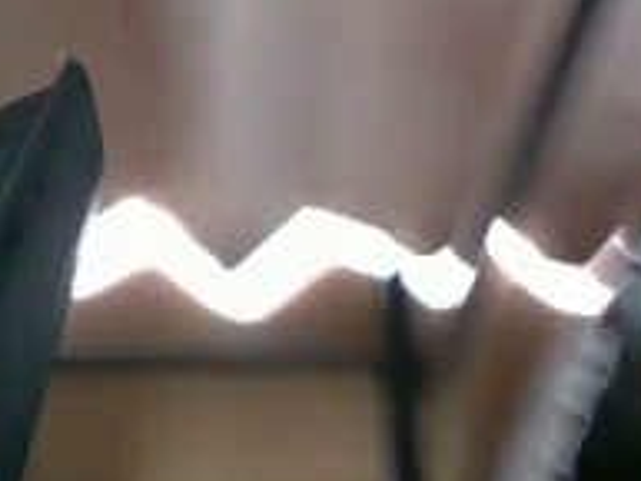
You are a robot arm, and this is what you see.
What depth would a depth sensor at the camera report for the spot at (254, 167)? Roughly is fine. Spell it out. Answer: one hundred centimetres
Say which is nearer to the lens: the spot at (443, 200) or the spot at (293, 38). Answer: the spot at (293, 38)
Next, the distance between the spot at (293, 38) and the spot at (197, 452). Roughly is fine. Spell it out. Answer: forty-six centimetres
